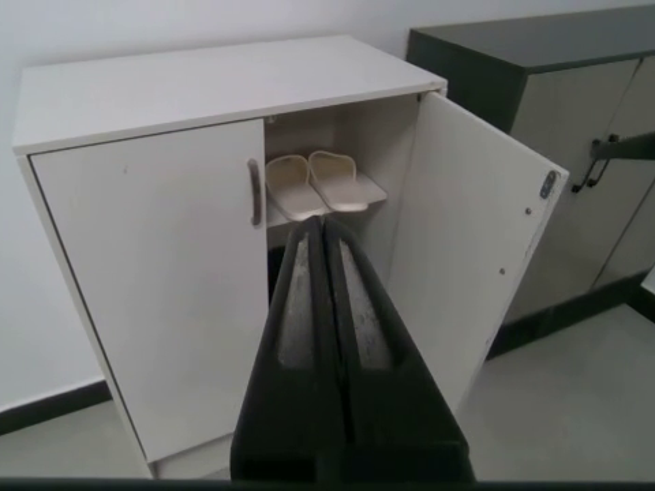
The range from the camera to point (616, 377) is 135.9 centimetres.
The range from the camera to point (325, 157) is 78.9 centimetres.
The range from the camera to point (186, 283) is 58.4 centimetres.
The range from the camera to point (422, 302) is 78.4 centimetres.
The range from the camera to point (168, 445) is 79.3 centimetres.
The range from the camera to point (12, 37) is 57.8 centimetres.
